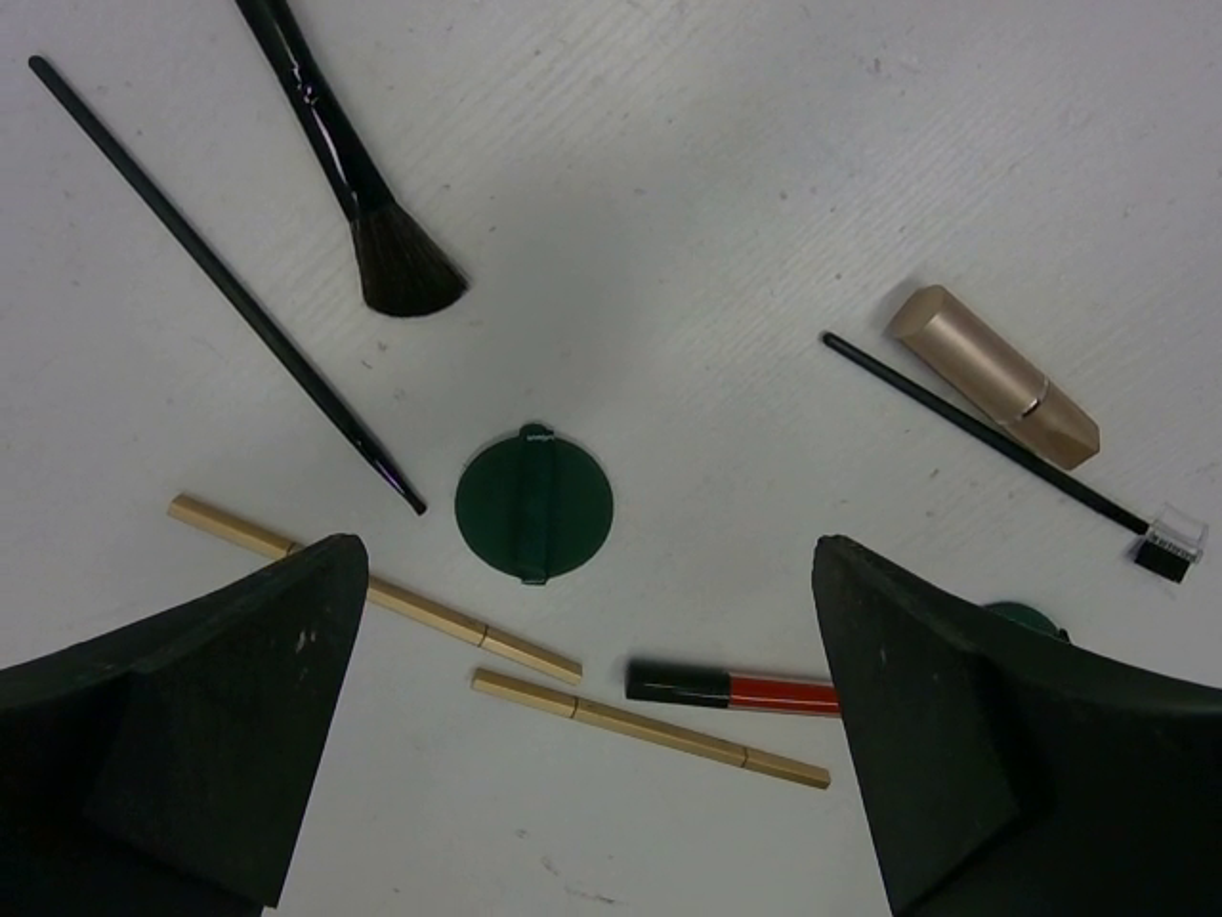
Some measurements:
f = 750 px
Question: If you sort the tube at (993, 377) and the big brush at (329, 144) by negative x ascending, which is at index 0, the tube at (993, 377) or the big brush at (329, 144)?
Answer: the tube

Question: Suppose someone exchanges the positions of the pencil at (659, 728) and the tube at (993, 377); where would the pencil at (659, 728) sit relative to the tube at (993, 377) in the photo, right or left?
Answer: right

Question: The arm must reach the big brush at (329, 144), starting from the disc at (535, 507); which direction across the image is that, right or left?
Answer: left

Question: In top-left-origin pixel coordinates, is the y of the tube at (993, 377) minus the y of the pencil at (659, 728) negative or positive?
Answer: negative

